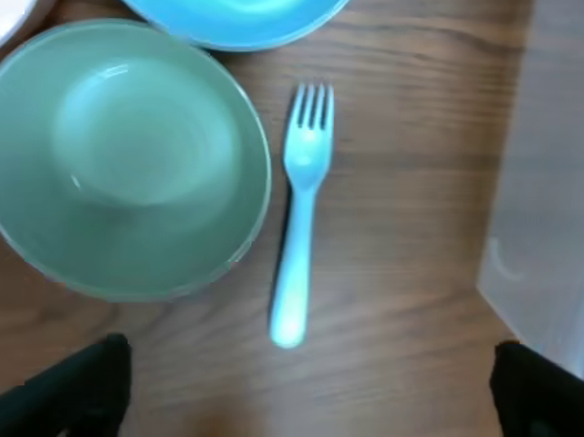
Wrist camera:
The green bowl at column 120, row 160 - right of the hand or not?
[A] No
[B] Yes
[A] No
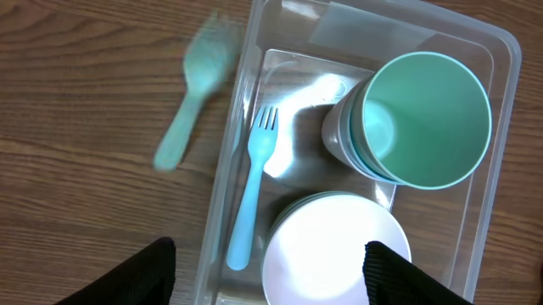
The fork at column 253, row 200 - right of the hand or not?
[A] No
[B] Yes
[A] No
